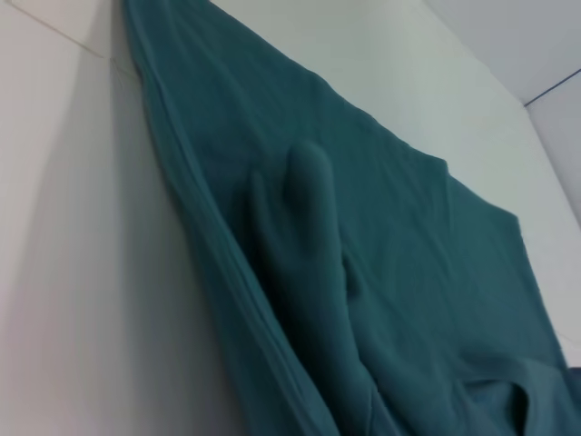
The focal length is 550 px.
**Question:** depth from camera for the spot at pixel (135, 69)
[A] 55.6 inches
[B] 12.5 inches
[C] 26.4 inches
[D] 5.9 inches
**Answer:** B

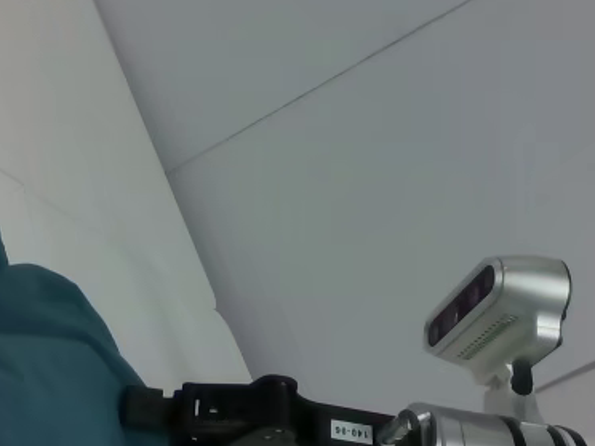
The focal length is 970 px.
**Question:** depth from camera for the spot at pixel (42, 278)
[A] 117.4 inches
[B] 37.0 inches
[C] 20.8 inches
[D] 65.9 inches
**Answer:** C

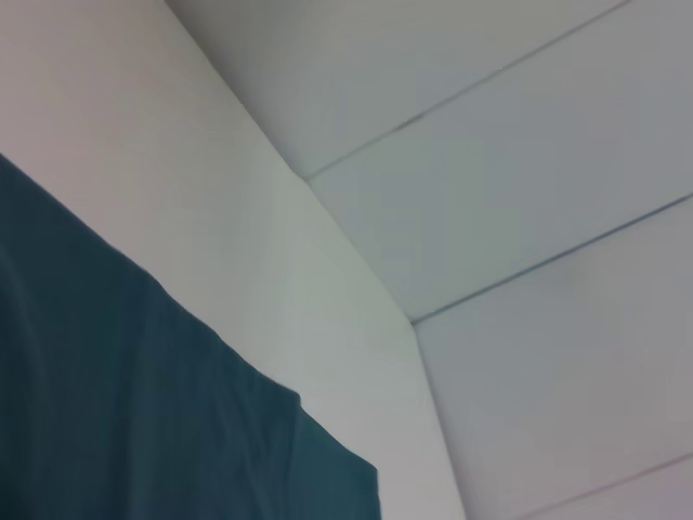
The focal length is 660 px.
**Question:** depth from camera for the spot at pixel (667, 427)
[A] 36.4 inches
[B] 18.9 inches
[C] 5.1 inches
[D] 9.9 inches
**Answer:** A

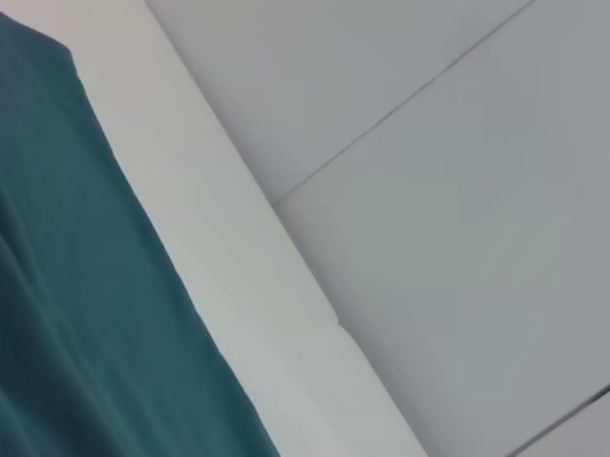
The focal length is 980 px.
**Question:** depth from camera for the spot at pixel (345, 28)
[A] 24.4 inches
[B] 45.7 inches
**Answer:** B

